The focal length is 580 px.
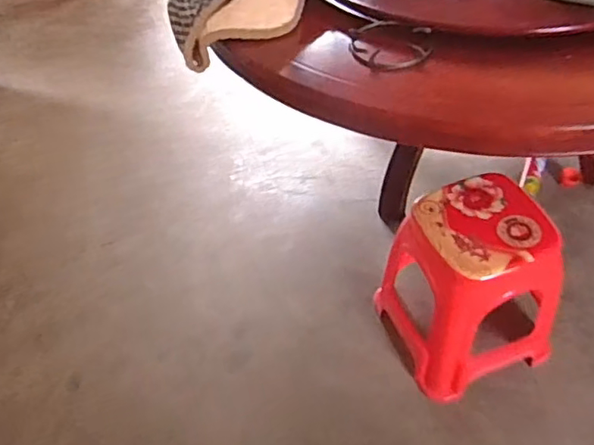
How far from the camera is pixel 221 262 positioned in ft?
6.050

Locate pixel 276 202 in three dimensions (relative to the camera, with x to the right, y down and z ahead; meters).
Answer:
(-0.070, -0.068, 1.969)

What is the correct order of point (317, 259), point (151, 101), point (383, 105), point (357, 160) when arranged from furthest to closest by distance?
point (151, 101) → point (357, 160) → point (317, 259) → point (383, 105)

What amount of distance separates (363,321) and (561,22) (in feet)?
2.999

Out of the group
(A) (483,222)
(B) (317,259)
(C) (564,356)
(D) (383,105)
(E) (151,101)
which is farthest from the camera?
(E) (151,101)

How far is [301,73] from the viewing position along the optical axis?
1.292 meters

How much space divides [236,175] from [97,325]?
705 mm

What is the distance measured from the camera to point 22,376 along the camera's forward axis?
162.4 cm

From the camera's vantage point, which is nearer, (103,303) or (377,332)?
(377,332)

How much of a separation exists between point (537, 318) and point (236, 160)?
3.779 feet

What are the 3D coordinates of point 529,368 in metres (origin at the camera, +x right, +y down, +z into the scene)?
(0.596, 0.375, 1.502)

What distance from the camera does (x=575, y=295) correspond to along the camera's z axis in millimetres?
1708

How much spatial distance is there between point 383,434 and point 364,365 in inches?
7.24

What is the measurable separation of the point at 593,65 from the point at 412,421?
0.982 m

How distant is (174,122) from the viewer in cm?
229.6

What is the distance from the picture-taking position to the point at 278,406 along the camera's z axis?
154.9 centimetres

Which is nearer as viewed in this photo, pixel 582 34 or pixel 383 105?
pixel 383 105

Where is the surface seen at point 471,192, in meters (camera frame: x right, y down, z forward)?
(0.413, -0.071, 1.384)

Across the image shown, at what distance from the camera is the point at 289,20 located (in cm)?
138.8

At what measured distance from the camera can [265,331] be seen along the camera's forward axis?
1667mm

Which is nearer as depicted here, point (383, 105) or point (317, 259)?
point (383, 105)

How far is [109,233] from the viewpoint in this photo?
6.492 ft

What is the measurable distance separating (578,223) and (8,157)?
1.945 metres
